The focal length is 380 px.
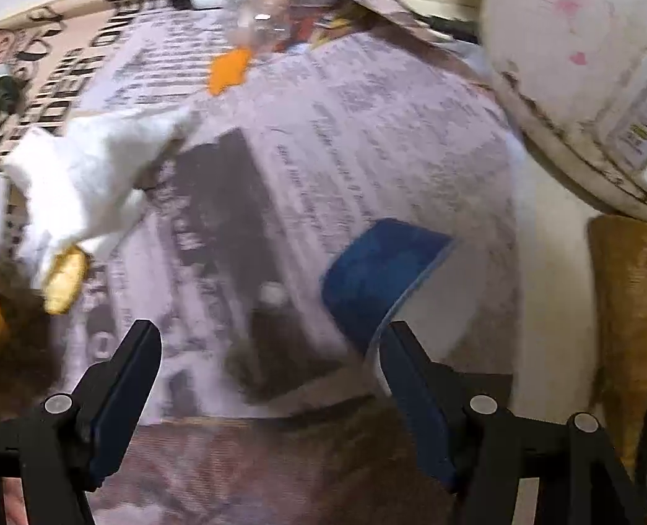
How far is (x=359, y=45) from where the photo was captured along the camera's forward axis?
26.6cm

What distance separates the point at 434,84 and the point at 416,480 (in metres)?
0.251

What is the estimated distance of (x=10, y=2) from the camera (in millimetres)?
288

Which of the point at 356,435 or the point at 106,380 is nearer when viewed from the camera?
the point at 106,380

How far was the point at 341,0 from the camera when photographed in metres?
0.286

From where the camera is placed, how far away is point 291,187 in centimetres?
21.8

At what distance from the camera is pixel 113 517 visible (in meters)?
0.147

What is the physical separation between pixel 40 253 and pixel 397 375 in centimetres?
23.6

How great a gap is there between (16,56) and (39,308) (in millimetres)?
378

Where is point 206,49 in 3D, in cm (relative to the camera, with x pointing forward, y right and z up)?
(27.3, -9.4, 17.9)

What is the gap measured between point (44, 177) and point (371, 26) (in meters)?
0.282

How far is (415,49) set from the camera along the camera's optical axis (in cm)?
26.3

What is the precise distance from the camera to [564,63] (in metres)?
0.149

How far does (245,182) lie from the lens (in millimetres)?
220

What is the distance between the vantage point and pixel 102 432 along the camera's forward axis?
0.064m

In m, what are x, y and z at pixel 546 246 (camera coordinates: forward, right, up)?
(0.199, 0.134, 0.007)

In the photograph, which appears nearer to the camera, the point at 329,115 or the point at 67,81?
the point at 329,115

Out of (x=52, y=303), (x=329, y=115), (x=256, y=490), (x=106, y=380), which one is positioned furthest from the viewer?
(x=329, y=115)

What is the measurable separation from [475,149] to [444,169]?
0.099 ft

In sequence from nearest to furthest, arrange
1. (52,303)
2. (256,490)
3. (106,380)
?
(106,380) < (256,490) < (52,303)

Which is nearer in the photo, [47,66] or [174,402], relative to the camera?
[174,402]

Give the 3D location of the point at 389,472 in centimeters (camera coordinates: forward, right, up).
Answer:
(15.9, 3.4, -9.9)

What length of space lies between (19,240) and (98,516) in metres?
0.197
